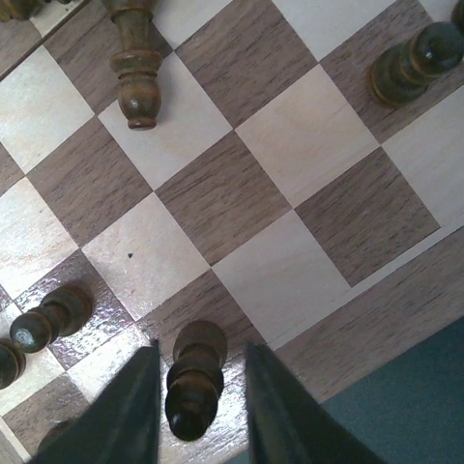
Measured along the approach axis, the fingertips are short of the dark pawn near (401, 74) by 0.029 m.
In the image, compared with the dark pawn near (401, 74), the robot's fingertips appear lower.
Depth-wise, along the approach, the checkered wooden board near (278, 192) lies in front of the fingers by 0.036 m.
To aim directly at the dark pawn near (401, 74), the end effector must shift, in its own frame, up.
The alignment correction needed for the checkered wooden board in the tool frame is 0.022 m right and 0.033 m up.
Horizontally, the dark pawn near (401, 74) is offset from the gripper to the right.
